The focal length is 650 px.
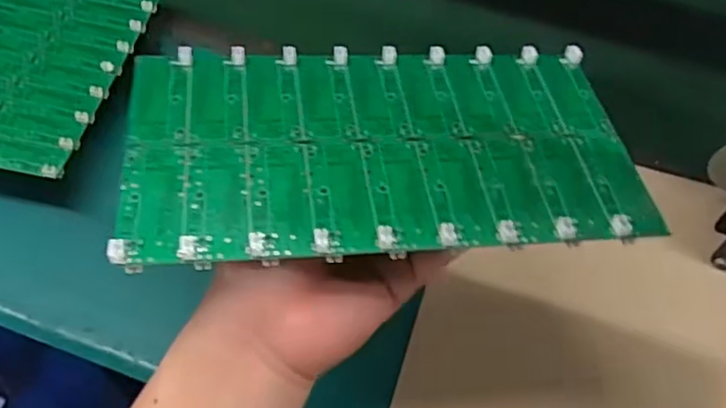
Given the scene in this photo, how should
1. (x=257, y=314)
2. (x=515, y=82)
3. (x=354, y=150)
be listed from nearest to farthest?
1. (x=257, y=314)
2. (x=354, y=150)
3. (x=515, y=82)

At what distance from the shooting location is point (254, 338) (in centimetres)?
28.0

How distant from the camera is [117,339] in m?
0.431

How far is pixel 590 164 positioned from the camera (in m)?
0.327

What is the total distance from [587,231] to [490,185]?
5.0cm

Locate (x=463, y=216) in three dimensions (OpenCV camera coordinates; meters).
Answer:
(0.046, 0.006, 0.297)

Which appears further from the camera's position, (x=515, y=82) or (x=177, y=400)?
(x=515, y=82)

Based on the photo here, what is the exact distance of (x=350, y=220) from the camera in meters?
0.289

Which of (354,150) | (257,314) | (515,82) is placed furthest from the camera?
(515,82)

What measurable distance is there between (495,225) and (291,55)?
0.147 meters

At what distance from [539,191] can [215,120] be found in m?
0.162

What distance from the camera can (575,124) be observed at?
1.140 ft

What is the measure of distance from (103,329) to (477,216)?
0.902ft

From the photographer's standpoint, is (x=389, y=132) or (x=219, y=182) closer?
(x=219, y=182)

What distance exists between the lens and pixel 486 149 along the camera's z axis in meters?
0.328

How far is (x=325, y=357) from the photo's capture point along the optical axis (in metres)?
0.299

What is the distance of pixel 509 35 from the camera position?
0.677 metres

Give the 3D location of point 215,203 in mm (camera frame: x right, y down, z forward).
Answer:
(-65, 0, 287)

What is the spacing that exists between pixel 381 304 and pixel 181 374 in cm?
9.7

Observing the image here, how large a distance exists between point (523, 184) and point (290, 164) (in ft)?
0.372

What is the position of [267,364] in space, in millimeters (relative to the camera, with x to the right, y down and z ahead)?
(-42, 71, 286)

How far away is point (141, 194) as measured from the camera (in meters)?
0.286
